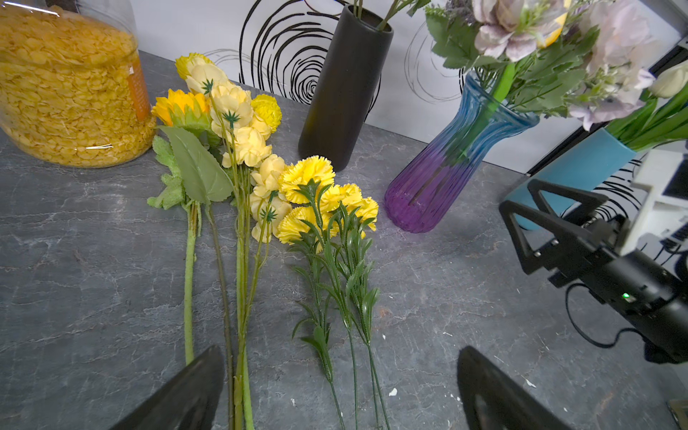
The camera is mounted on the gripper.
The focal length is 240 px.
Q1. What distance is the jar from the camera at? Tell me briefly.
A1. Roughly 24.5 centimeters.

Q2. Where does the jar lie vertically with respect to the gripper's line of approach, according to the wrist camera? Answer in a sentence.
A2. Go 6.2 centimeters up.

Q3. Which way to the jar from the tool tip, left or right? Answer in a sentence.
A3. For the jar, it's left.

Q4. Project the fingertip-to-vase near (421, 194) vector onto the approach axis: how long is it? Tell me briefly.
A4. 28.6 centimeters along the approach axis.

